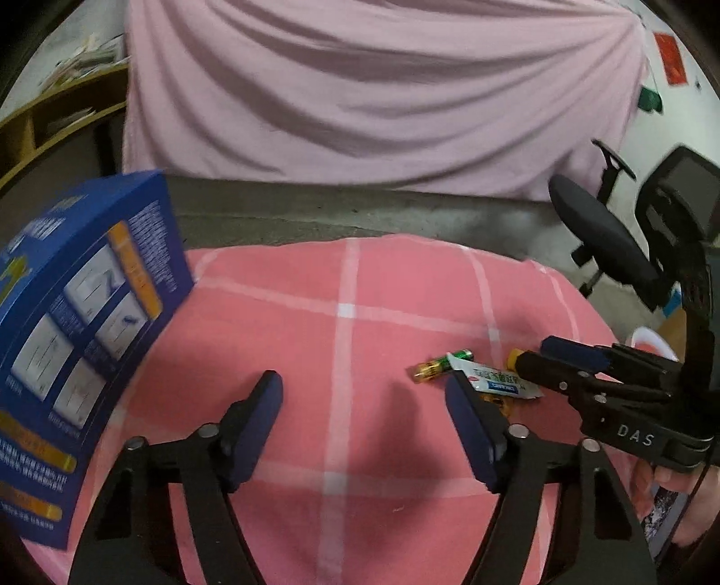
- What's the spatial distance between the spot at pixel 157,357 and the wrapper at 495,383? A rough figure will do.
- 7 inches
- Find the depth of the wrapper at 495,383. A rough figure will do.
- 6 inches
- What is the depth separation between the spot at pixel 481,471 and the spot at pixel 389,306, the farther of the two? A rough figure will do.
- 4 inches
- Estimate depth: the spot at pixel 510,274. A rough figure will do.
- 9 inches
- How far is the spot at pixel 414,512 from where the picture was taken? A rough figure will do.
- 4 inches
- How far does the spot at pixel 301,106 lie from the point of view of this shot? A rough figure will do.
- 25 inches
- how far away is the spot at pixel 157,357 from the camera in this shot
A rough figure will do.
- 4 inches
